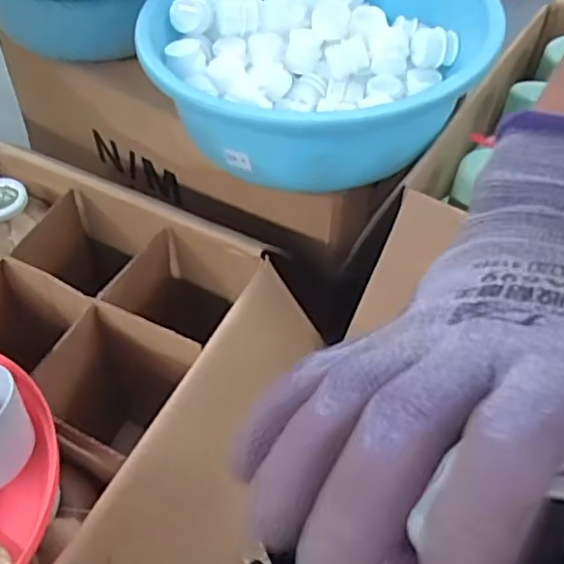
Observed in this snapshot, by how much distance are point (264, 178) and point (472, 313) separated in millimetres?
478

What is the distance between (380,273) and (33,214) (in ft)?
1.276

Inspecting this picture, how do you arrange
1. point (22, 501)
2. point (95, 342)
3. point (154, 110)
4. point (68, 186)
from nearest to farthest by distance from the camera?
point (22, 501) < point (95, 342) < point (68, 186) < point (154, 110)

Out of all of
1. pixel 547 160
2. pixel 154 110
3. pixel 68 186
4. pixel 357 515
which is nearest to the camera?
pixel 357 515

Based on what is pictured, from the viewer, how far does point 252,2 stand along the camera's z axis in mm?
753

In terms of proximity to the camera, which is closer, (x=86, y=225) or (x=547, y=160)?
(x=547, y=160)

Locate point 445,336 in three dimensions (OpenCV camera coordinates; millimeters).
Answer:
(49, 16, 209)

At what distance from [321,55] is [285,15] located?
69 mm

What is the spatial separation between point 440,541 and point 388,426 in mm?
33

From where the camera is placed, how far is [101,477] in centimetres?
55.0

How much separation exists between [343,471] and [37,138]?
0.968 metres

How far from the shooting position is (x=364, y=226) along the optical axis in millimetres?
734

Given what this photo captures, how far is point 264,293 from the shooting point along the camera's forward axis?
603 millimetres

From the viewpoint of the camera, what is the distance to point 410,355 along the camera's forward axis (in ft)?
0.671

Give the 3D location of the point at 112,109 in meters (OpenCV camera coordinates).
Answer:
(-0.219, -0.223, 0.829)

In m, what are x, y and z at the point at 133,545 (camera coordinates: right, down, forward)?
(-0.108, 0.191, 0.486)

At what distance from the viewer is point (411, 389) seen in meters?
0.179

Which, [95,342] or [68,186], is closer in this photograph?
[95,342]

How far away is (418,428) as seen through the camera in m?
0.171

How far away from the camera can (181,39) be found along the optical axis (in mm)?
699

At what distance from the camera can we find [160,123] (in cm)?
81.8

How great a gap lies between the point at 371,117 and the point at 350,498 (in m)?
0.451

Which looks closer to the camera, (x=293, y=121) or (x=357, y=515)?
(x=357, y=515)
